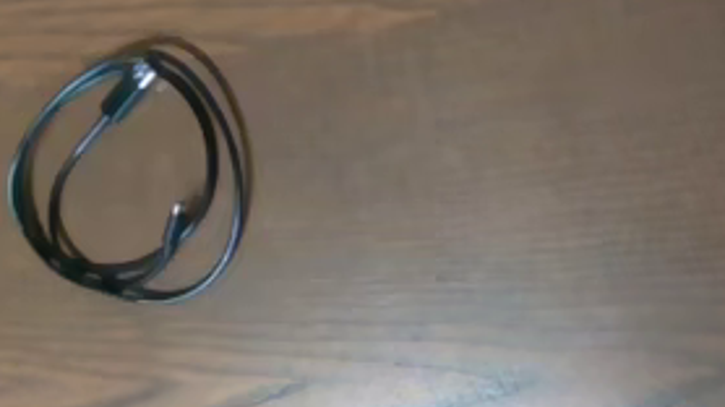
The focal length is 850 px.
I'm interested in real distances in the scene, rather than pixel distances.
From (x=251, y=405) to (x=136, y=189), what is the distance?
5.45 inches

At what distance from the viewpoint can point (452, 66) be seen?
1.397 ft

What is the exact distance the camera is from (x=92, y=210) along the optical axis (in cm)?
48.2

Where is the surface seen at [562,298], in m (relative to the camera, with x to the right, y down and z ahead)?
(0.092, 0.045, 0.410)

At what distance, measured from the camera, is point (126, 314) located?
0.475 m

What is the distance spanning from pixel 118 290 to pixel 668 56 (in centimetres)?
30.9

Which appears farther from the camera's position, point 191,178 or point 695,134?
point 191,178

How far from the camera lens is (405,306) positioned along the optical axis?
431 millimetres

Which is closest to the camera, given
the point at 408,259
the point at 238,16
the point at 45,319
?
the point at 408,259

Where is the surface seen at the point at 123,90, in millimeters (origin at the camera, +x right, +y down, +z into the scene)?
(-136, -64, 471)

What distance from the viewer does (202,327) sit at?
46.2cm

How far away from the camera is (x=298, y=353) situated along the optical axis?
446 millimetres

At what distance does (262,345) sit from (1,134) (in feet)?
0.695

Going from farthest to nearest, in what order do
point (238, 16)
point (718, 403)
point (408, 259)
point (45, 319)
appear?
point (45, 319) → point (238, 16) → point (408, 259) → point (718, 403)

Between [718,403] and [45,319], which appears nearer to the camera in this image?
[718,403]

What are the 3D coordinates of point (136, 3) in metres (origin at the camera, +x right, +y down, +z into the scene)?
(-0.129, -0.113, 0.475)

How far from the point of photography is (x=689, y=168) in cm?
39.6

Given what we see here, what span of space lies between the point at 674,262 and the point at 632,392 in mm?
62

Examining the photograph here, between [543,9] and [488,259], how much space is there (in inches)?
4.75

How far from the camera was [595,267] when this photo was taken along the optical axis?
40.6 cm

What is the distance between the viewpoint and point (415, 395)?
16.86 inches

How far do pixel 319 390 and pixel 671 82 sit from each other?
0.736 feet
